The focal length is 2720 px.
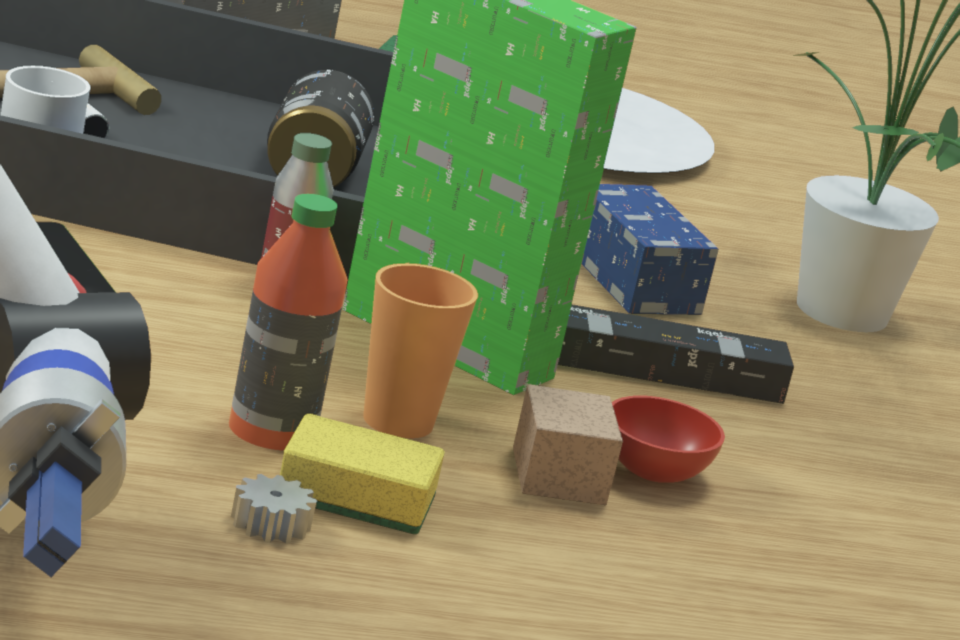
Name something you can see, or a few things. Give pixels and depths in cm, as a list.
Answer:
- bottle (290, 329): 190.1 cm
- bowl (665, 438): 205.8 cm

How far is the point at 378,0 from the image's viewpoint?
2968 mm

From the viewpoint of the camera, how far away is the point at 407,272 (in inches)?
79.01

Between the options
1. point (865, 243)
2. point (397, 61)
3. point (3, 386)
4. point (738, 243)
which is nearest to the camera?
point (3, 386)

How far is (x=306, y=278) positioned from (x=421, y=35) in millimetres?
278

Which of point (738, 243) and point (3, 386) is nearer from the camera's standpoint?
point (3, 386)

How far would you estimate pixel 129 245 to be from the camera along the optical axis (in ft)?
7.283

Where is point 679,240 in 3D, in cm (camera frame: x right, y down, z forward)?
(16.9, -6.7, 230.3)

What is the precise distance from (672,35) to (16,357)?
1.493 m

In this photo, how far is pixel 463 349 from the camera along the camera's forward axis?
2.123 metres

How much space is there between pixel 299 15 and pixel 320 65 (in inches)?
5.32

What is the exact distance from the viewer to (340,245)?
222.2 cm

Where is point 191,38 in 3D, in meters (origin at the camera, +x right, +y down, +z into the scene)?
(-0.273, -0.267, 2.575)

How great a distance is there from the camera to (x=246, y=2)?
8.707 feet

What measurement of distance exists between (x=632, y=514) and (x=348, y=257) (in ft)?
1.290

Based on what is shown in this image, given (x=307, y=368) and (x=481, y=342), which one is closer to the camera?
(x=307, y=368)

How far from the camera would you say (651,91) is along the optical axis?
9.412 ft

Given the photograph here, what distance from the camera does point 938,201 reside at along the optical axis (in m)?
2.731
